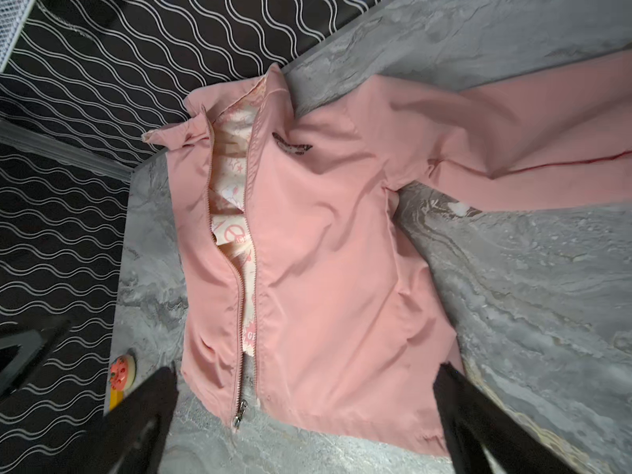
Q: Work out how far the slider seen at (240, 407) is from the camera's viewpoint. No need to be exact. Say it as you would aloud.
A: forty-one centimetres
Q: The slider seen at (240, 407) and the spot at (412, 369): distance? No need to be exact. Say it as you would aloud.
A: twenty-seven centimetres
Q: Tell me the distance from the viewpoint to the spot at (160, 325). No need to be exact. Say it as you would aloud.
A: fifty-six centimetres
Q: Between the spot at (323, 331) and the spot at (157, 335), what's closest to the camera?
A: the spot at (323, 331)
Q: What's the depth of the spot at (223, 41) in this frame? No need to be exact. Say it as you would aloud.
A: forty-seven centimetres
